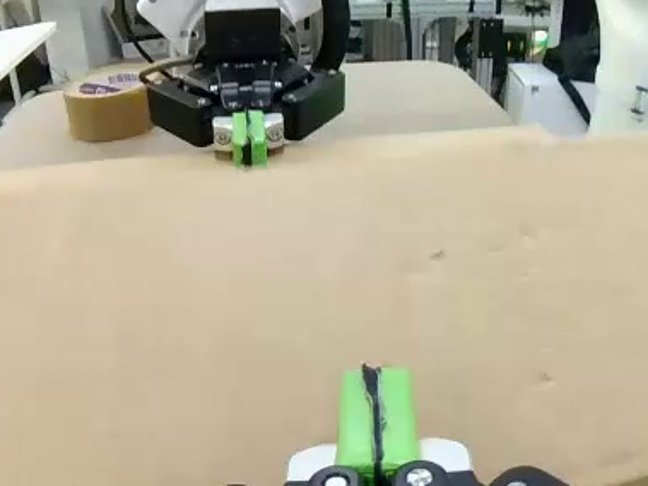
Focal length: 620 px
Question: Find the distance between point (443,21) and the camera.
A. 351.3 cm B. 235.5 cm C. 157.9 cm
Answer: B.

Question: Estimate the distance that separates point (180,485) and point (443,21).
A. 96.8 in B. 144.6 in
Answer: A.

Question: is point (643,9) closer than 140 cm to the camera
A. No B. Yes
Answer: B.

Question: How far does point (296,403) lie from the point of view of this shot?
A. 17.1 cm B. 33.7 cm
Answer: A.

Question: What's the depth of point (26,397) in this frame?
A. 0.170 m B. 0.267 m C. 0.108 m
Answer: A.

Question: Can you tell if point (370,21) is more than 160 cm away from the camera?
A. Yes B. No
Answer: A.

